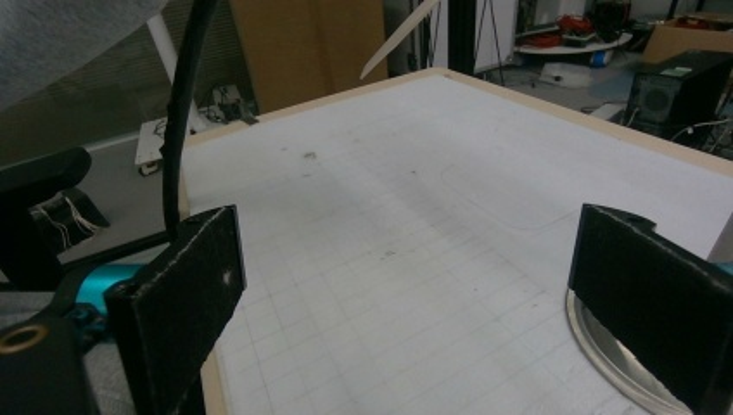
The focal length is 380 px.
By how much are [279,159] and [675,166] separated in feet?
1.566

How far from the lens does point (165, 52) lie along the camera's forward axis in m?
2.065

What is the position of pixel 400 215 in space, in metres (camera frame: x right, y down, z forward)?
(0.035, 0.009, 0.392)

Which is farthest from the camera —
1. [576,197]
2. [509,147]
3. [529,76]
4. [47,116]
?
[529,76]

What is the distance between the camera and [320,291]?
316 mm

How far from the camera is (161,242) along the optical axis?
1.495 meters

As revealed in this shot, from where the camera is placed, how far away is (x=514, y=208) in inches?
14.87

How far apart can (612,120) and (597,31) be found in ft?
5.218

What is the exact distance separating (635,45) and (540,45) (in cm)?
78.5

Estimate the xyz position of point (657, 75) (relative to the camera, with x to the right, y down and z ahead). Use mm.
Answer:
(1144, -517, 1464)

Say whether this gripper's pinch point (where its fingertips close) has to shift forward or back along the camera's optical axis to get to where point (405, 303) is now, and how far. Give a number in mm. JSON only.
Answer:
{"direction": "forward", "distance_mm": 183}

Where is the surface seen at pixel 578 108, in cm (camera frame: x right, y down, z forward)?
(127.5, -59.6, 225.0)

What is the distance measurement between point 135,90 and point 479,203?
277.5cm

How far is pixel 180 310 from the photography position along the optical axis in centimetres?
6.4

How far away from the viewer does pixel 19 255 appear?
0.353 m

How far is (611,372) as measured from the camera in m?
0.228

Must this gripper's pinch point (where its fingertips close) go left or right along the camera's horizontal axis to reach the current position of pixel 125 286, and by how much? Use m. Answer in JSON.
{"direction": "left", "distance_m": 0.045}

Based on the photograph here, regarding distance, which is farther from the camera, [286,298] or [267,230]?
[267,230]

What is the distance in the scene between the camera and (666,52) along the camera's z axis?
94.76 inches

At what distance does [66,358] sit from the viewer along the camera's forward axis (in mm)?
48

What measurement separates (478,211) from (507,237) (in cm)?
4.7

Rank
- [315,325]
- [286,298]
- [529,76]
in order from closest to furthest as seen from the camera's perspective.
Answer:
[315,325], [286,298], [529,76]

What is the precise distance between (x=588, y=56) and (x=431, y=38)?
5.232ft

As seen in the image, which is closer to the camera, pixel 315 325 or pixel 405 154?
pixel 315 325

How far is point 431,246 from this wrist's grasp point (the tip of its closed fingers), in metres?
0.242

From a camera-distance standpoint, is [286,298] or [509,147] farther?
[509,147]

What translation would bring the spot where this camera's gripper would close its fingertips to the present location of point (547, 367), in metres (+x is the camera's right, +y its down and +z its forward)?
(0.107, 0.096, 0.126)
